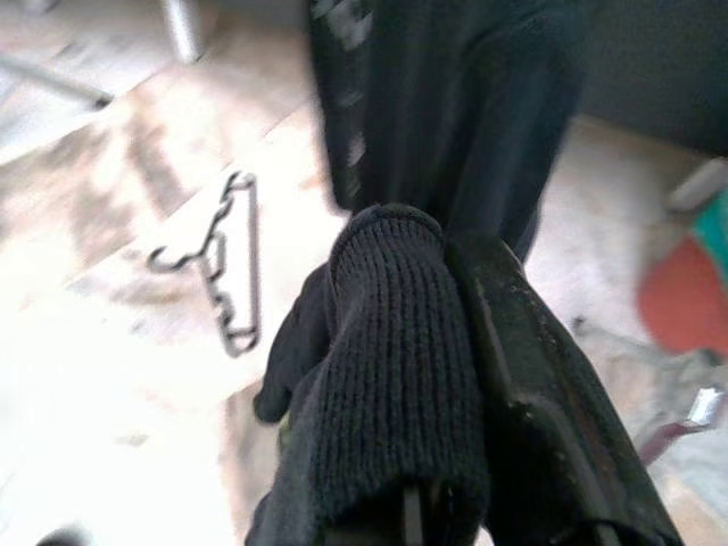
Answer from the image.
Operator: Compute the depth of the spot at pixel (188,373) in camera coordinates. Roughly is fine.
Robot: About 71 cm
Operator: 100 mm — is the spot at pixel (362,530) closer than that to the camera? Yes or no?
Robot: Yes
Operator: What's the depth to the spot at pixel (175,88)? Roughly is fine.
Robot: About 100 cm
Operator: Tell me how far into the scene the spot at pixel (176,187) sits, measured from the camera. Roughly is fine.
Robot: About 88 cm
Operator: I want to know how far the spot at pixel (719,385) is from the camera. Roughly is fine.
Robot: About 38 cm
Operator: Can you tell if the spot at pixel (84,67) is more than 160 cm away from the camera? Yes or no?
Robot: No
